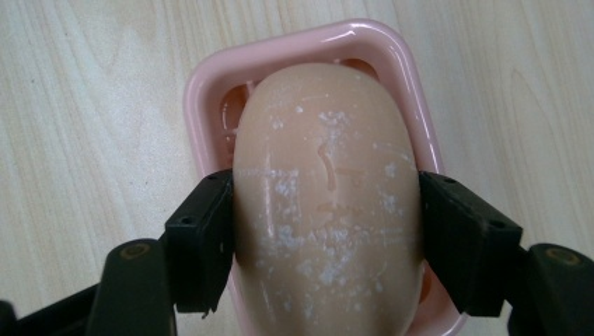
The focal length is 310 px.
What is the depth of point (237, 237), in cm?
8.1
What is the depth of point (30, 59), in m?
0.134
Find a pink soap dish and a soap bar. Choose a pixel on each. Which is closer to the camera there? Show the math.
Pink soap dish: pixel (357, 44), depth ~ 10.9 cm
Soap bar: pixel (327, 198), depth ~ 7.0 cm
Comparison: 7.0 < 10.9
Answer: soap bar
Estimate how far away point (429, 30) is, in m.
0.143
